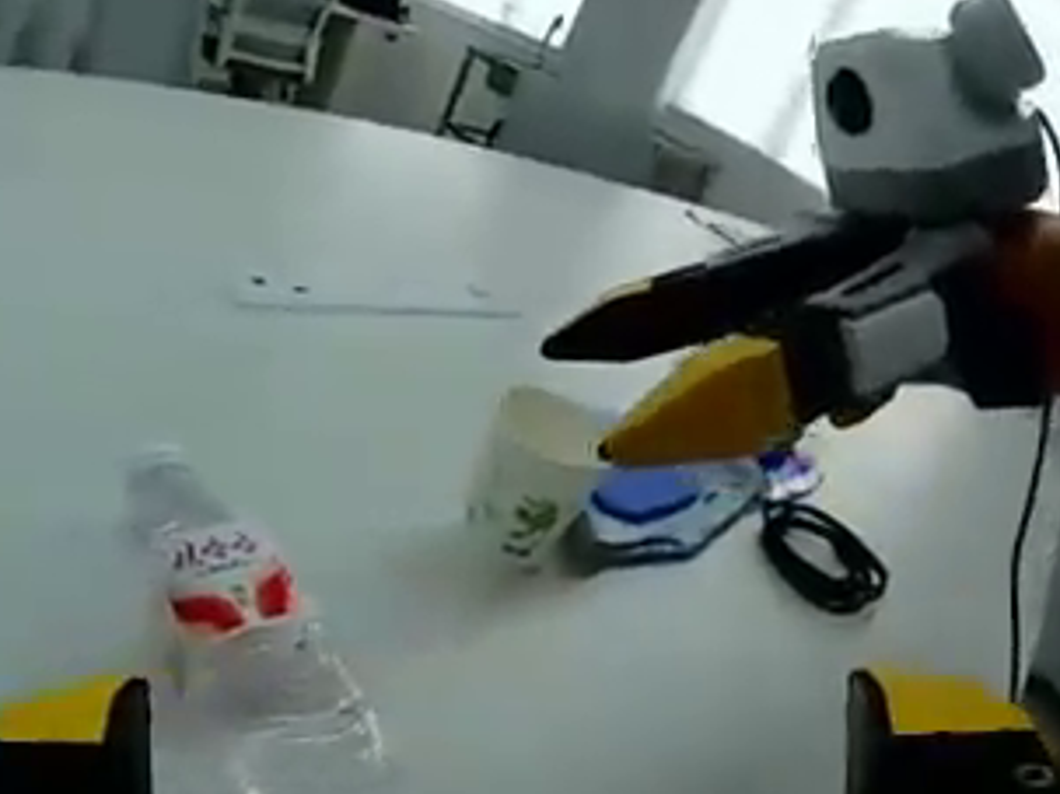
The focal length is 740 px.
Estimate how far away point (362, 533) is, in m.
0.366
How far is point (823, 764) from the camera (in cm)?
33.3
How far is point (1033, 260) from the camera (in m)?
0.194
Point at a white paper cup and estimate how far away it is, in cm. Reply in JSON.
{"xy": [536, 470], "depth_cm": 34.9}
